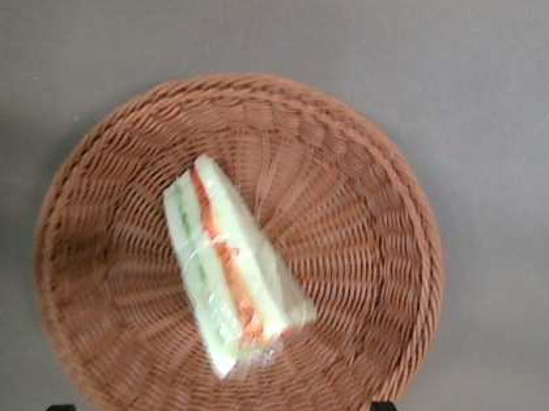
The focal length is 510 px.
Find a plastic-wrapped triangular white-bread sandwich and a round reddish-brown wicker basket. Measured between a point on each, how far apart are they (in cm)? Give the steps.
Plastic-wrapped triangular white-bread sandwich: at (250, 304), depth ≈ 29.8 cm
Round reddish-brown wicker basket: at (332, 192), depth ≈ 38.9 cm
Difference across the image ≈ 8.9 cm
Depth difference = 38.9 - 29.8 = 9.1 cm
Total distance = √(difference across the image² + depth difference²) = √(8.9² + 9.1²) = 12.7 cm
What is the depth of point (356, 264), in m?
0.399
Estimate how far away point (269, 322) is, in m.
0.292
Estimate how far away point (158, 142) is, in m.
0.374
